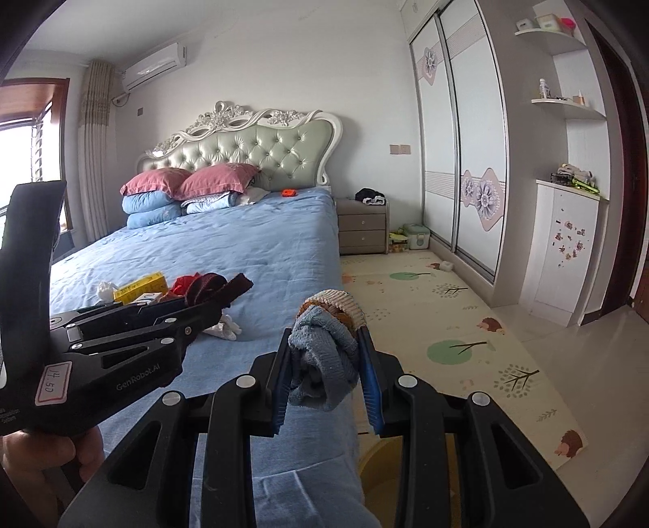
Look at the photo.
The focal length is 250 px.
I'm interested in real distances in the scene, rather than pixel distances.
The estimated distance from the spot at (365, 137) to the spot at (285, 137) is 70 centimetres.
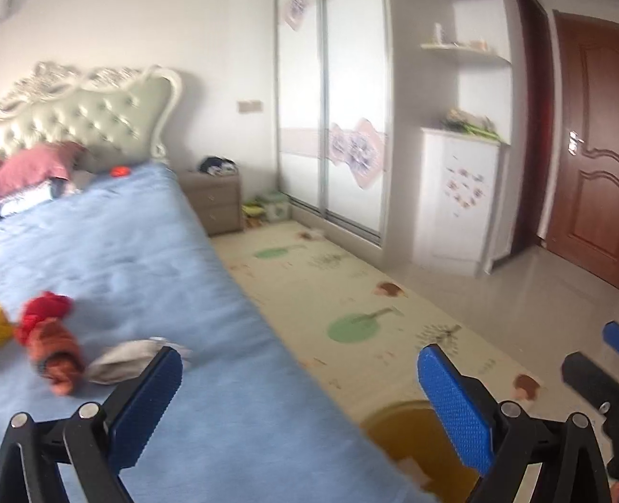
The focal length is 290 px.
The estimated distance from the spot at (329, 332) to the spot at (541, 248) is 203 centimetres.
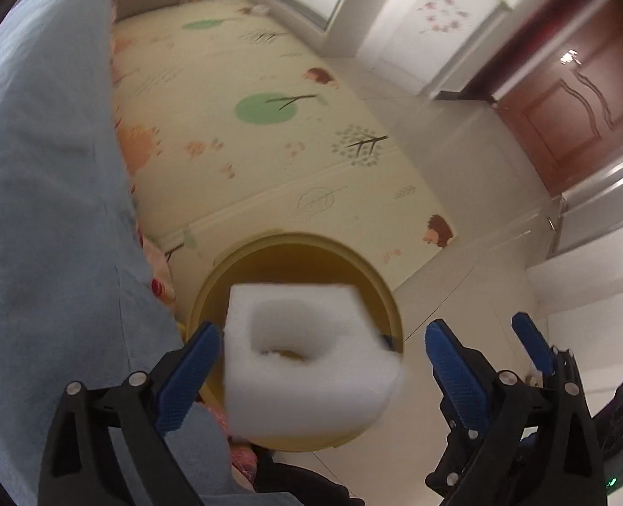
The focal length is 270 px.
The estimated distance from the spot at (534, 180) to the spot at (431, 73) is 126 centimetres.
